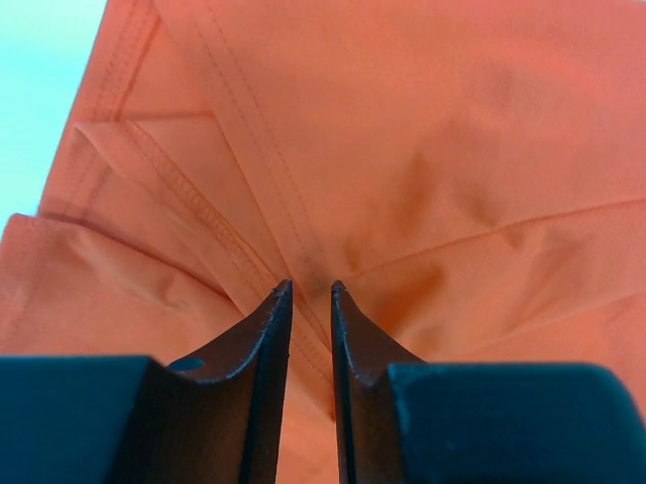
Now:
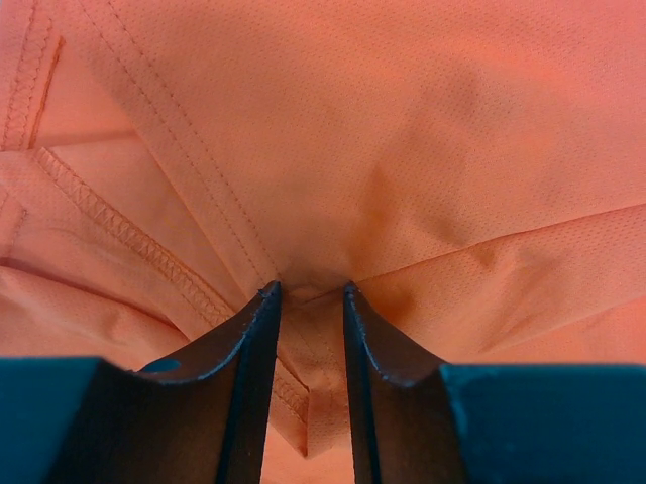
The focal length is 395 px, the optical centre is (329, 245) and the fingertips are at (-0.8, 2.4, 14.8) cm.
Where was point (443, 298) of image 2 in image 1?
[473, 277]
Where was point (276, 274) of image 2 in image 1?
[319, 249]
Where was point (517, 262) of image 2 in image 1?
[543, 245]
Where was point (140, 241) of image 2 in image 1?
[203, 208]
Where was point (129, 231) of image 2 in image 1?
[195, 197]
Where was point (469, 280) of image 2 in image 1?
[498, 260]
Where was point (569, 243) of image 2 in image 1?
[593, 228]
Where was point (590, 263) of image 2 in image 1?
[612, 248]
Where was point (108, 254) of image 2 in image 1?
[174, 217]
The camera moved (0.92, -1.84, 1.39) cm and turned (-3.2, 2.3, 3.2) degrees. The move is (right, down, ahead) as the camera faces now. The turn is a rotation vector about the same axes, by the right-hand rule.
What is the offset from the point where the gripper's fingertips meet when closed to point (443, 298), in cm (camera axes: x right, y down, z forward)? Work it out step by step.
Same point in image 1: (473, 277)
Lens distortion: small
Without the rotation = (473, 277) rotated by (3.2, -2.3, -3.2) degrees = (456, 247)
Parallax in y = 247 - 298 = -51 px
Pixels from centre = 247 - 245 = 2 px
Depth = (focal length · move down - pixels from centre · move ahead) / parallax = (395 · (-1.84) - 2 · 1.39) / (-51) = (-726.8 - 2.78) / (-51) = -729.58 / (-51) = 14.3 cm
Right of the camera = (x - centre x) · depth / focal length = (443 - 329) · 14.3 / 395 = 4.1 cm
Down from the camera = (y - centre y) · depth / focal length = (298 - 245) · 14.3 / 395 = 1.9 cm
From the fingertips = (right, down, depth) - fingertips = (4.1, 1.9, 14.3) - (-0.8, 2.4, 14.8) = (4.9, -0.5, -0.5) cm
Between the fingers? maybe
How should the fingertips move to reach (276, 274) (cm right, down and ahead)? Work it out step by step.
Same point in image 1: (319, 249)
Lens distortion: small
Without the rotation = (319, 249) rotated by (3.2, -2.3, -3.2) degrees = (303, 228)
Parallax in y = 228 - 274 = -46 px
Pixels from centre = 228 - 245 = -17 px
Depth = (focal length · move down - pixels from centre · move ahead) / parallax = (395 · (-1.84) - (-17) · 1.39) / (-46) = (-726.8 - (-23.63)) / (-46) = -703.17 / (-46) = 15.3 cm
Right of the camera = (x - centre x) · depth / focal length = (276 - 329) · 15.3 / 395 = -2.1 cm
Down from the camera = (y - centre y) · depth / focal length = (274 - 245) · 15.3 / 395 = 1.1 cm
From the fingertips = (right, down, depth) - fingertips = (-2.1, 1.1, 15.3) - (-0.8, 2.4, 14.8) = (-1.3, -1.3, 0.5) cm
Between the fingers? maybe
